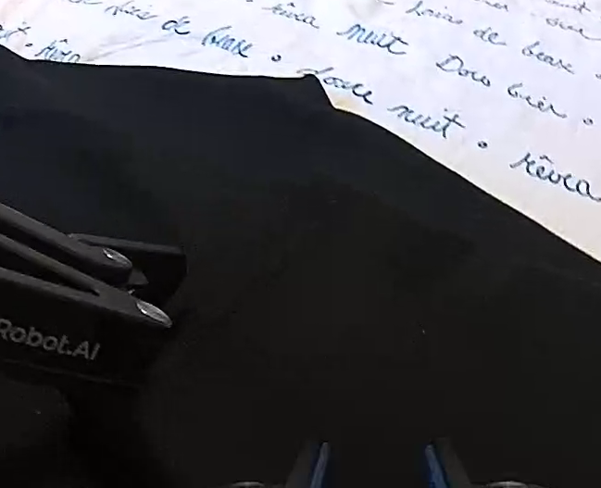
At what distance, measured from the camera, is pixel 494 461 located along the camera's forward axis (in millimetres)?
167

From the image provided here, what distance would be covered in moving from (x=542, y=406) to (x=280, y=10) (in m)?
0.331

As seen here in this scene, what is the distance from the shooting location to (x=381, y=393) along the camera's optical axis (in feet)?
0.599

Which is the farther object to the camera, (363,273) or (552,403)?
(363,273)

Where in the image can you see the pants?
(431, 322)

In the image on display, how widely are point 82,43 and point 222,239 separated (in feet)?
0.713

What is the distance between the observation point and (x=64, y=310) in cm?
14.3

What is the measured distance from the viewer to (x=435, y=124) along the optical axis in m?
0.327

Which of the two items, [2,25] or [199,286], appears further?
[2,25]

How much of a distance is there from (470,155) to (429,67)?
0.094 meters

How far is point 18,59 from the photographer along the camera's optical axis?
36.1 centimetres

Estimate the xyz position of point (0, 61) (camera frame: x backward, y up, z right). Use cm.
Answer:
(-35.6, 10.4, -16.9)

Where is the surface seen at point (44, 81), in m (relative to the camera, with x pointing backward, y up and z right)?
(-0.337, 0.085, -0.133)

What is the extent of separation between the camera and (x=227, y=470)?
162 millimetres

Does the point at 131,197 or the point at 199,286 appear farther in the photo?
the point at 131,197

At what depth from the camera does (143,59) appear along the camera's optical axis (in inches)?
14.72

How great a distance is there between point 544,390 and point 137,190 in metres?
0.167

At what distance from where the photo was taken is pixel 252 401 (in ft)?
0.589
